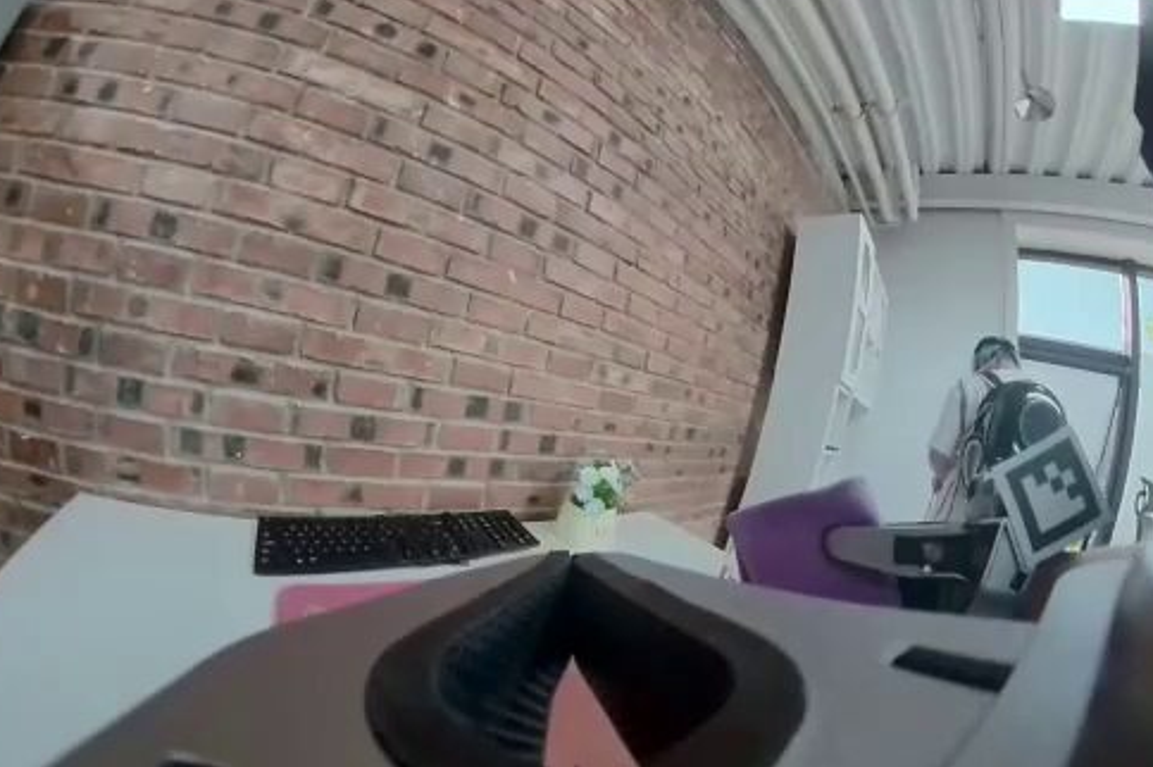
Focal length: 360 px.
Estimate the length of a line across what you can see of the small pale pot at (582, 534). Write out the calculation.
Real size ≈ 12.1 cm
Edges: (556, 526), (615, 526)
Size in the image = 615 - 556 = 59 px
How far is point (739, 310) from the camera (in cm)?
117.6
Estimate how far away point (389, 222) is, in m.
0.501
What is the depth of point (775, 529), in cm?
25.4
